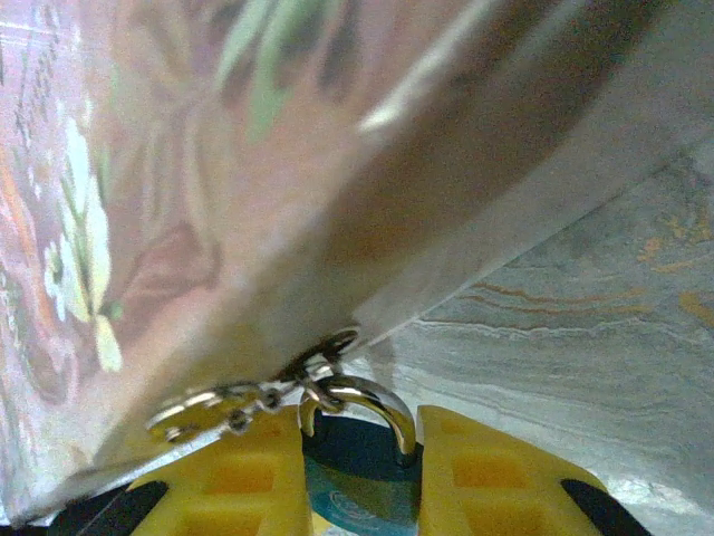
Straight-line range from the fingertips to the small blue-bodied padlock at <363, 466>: 1.1 centimetres.
